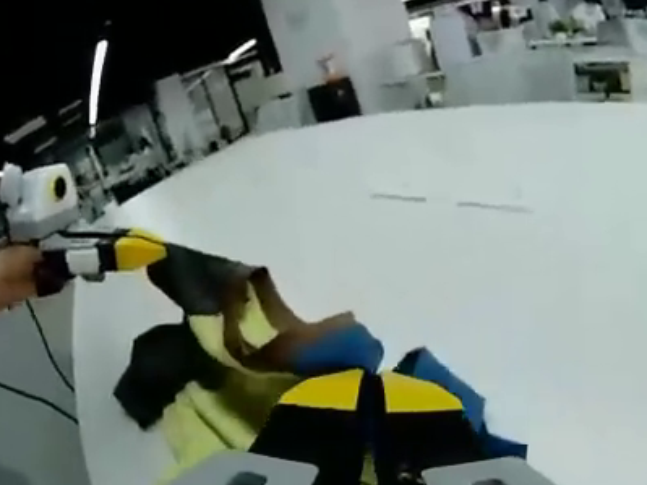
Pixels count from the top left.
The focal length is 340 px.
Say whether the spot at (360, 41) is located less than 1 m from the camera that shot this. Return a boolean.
False
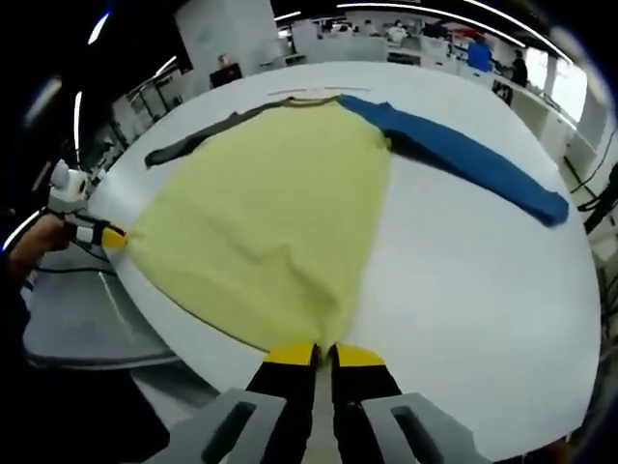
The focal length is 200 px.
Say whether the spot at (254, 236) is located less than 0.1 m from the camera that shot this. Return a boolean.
False
